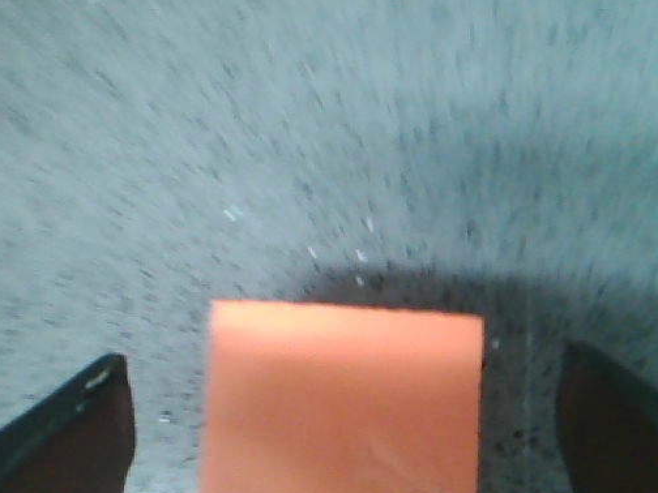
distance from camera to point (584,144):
20.2 centimeters
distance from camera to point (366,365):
13.7 centimeters
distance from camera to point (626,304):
19.1 centimeters
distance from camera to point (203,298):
20.7 centimeters
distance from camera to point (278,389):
13.9 centimeters
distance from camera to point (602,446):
9.9 centimeters
